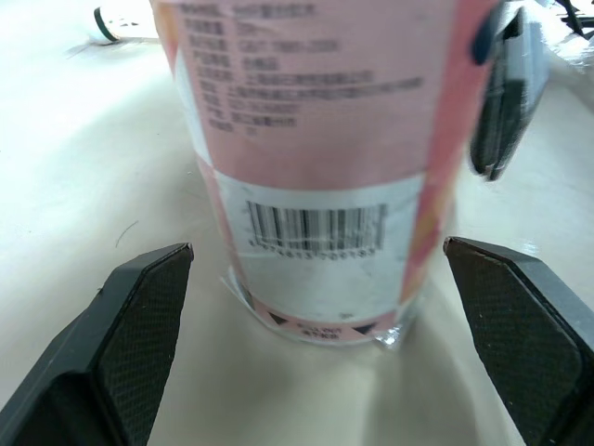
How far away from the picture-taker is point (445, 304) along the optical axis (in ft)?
0.34

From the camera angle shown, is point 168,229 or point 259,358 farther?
point 168,229

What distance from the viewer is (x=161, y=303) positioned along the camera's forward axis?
7.9 centimetres

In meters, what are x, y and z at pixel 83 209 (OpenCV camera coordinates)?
(-0.084, -0.005, 0.143)

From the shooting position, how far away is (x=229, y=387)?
8.8 centimetres

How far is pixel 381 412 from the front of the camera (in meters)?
0.08

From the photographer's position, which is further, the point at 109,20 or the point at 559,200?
the point at 109,20

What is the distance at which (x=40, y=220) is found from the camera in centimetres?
14.0

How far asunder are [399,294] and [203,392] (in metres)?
0.05

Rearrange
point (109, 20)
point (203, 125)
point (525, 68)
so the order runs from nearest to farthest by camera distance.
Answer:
point (203, 125) → point (525, 68) → point (109, 20)

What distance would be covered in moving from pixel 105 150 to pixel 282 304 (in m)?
0.14

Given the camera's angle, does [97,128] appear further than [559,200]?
Yes

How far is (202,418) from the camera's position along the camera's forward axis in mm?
82

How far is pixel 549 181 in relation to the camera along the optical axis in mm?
139

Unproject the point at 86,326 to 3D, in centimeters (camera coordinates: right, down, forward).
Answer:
(-3.5, 1.7, 6.1)

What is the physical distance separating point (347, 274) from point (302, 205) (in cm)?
2.1

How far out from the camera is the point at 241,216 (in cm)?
6.8

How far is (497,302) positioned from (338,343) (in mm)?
40

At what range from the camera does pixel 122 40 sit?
0.28 metres

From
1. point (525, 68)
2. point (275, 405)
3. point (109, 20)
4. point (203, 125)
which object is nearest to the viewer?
point (203, 125)

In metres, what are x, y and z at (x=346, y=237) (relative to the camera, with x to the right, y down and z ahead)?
(0.009, 0.003, 0.066)

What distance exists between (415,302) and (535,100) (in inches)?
2.70

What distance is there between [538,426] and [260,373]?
0.06 meters
